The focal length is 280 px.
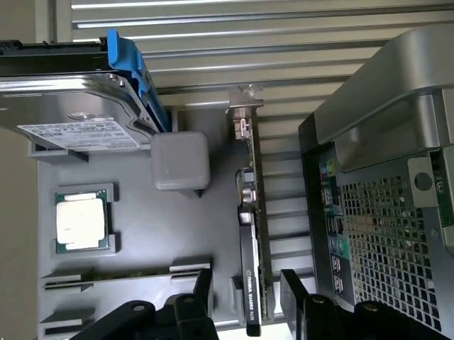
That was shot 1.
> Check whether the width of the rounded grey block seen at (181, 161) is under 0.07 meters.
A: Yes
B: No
A
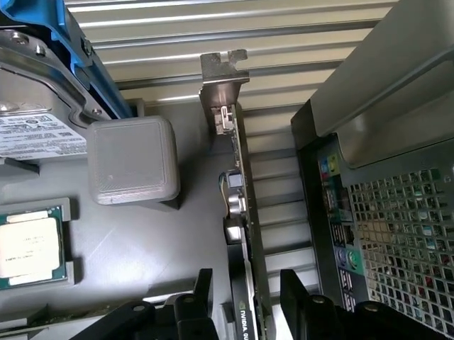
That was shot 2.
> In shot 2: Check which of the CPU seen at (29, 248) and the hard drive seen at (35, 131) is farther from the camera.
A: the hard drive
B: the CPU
B
